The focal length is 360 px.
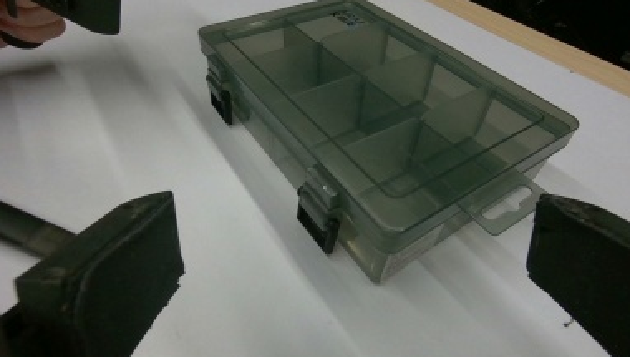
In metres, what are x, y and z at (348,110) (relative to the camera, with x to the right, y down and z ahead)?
(0.021, -0.042, 0.226)

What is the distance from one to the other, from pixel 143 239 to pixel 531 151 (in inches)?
6.76

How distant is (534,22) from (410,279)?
6.455 feet

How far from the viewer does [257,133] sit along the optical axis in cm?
22.4

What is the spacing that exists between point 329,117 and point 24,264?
0.566 ft

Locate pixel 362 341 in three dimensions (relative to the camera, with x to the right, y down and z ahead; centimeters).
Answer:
(2.0, 6.9, 15.0)

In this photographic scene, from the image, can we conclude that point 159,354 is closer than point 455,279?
Yes

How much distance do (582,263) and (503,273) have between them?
0.110 m

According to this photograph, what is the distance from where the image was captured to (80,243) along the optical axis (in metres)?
0.062

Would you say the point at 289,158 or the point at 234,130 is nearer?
the point at 289,158

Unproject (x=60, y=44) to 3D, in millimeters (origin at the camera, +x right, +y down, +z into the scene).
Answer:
(-220, -116, 315)

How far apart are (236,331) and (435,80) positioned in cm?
20.3

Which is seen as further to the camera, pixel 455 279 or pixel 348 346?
pixel 455 279

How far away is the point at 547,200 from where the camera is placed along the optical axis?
8.2cm

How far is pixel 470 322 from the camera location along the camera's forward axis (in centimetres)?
15.6

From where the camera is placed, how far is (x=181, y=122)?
24.7cm

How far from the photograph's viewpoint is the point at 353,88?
216mm

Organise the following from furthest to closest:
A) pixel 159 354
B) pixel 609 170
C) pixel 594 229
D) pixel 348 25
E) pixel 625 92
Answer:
pixel 625 92 → pixel 348 25 → pixel 609 170 → pixel 159 354 → pixel 594 229

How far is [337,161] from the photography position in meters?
0.159

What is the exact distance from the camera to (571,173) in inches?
8.72

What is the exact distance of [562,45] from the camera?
39.0cm

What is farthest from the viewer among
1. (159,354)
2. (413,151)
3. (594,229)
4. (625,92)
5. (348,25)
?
(625,92)

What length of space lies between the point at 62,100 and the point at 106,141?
0.214ft
